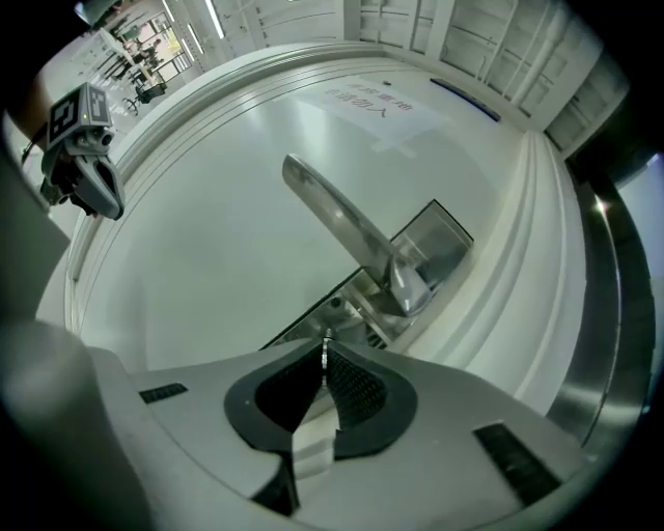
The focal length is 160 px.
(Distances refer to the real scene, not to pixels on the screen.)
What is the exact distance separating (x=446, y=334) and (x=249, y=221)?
0.767 feet

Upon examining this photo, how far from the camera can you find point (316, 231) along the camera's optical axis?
0.16 meters

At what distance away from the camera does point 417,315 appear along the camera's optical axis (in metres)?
0.13

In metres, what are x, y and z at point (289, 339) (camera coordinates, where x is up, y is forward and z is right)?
(-0.070, 0.133, -0.038)

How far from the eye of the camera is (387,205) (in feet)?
0.55

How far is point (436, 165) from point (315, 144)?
7.09 inches

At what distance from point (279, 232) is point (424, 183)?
7.59 inches

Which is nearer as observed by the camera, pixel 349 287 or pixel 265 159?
pixel 349 287

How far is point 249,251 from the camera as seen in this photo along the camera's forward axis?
160mm

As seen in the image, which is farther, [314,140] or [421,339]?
[314,140]

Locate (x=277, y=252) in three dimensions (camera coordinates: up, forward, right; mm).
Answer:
(11, 158, -56)

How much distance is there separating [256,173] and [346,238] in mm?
187

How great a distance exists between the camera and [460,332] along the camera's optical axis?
4.17 inches

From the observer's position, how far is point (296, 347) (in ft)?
0.30

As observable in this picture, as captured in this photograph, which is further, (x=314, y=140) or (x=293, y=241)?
(x=314, y=140)

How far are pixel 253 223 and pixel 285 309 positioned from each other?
105 millimetres

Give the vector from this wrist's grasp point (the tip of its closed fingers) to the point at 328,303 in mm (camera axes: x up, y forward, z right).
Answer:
(16, 34, 4)

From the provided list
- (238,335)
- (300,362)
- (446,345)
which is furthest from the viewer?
(238,335)

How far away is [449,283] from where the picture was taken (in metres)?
0.14

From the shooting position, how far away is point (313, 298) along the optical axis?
145mm

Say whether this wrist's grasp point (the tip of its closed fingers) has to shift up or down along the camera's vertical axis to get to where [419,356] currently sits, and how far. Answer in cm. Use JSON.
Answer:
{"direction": "down", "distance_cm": 2.5}

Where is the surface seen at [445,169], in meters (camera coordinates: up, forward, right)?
(0.138, 0.181, 0.169)

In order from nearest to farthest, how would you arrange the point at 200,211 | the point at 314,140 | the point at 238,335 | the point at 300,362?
the point at 300,362, the point at 238,335, the point at 200,211, the point at 314,140

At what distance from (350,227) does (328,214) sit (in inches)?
0.66

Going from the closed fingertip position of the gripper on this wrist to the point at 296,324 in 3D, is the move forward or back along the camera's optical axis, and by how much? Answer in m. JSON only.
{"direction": "forward", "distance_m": 0.032}

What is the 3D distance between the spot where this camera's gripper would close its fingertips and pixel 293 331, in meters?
0.04

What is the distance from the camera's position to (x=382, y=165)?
18.3 centimetres
